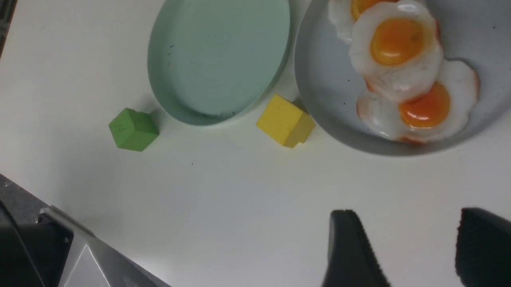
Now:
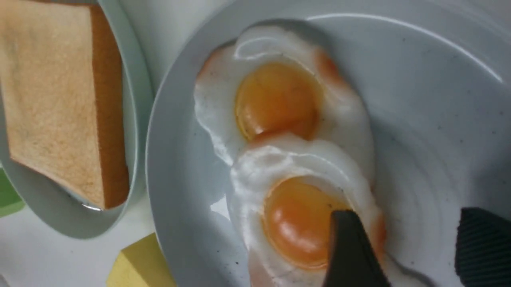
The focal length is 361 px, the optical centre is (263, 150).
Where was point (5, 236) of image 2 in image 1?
[112, 186]
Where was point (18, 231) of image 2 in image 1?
[132, 173]
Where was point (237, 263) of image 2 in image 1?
[344, 103]
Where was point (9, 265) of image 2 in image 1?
[106, 215]
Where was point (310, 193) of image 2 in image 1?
[401, 20]
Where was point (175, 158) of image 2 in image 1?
[306, 48]
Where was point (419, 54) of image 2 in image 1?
out of view
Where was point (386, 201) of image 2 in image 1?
[438, 28]
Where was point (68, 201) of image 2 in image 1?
[203, 117]
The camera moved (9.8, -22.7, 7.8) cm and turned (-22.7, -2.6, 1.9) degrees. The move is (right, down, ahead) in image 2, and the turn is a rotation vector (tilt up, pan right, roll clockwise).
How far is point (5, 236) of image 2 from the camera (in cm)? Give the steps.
Same point in image 1: (112, 186)
Lens distortion: small
With the camera's turn undone = (112, 186) rotated by (22.7, 2.6, -1.9) degrees = (125, 45)
Shift in y = 45 − 236 = -191 px
Pixels from centre = 45 − 150 = -105 px
Depth = (focal length × move down − pixels from centre × move ahead) / shift = (361 × (-22.7) − (-105) × 7.8) / (-191) = (-8194.7 − (-819)) / (-191) = -7375.7 / (-191) = 38.6 cm
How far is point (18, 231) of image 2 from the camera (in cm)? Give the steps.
Same point in image 1: (132, 173)
Lens distortion: small
With the camera's turn undone = (132, 173) rotated by (22.7, 2.6, -1.9) degrees = (142, 31)
Shift in y = 31 − 231 = -200 px
Pixels from centre = 31 − 150 = -119 px
Depth = (focal length × move down − pixels from centre × move ahead) / shift = (361 × (-22.7) − (-119) × 7.8) / (-200) = (-8194.7 − (-928.2)) / (-200) = -7266.5 / (-200) = 36.3 cm
